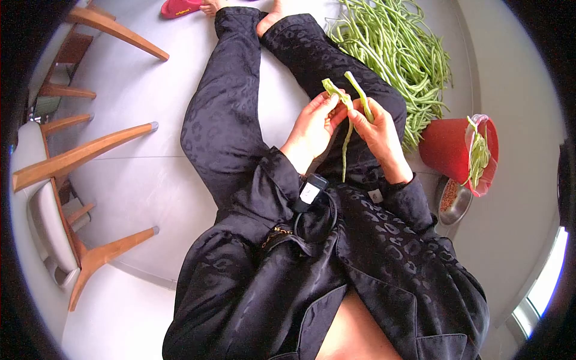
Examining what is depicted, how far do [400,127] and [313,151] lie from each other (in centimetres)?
21.4

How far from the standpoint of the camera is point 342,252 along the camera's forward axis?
22.8 centimetres

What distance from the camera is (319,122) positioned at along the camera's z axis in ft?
0.934

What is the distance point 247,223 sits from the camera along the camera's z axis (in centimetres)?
26.9

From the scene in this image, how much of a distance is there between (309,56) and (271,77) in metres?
0.128

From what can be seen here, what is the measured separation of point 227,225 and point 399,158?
0.285 meters

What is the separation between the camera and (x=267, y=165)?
0.288 metres

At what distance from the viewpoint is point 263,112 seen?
475mm

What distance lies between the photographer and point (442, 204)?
58.5 centimetres

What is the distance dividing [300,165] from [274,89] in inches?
11.22

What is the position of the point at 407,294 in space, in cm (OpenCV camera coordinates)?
(11.9, 11.2, 13.6)

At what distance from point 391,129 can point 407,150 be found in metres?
0.349

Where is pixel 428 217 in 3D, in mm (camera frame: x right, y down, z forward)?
(250, 58, 263)

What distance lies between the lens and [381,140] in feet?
0.839

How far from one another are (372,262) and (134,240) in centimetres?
71.0

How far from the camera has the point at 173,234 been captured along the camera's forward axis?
0.592 m

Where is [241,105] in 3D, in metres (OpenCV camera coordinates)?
(-0.116, -0.189, 0.392)

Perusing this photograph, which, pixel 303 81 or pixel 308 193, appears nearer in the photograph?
pixel 308 193

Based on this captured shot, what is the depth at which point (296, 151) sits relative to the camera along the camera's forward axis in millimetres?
285
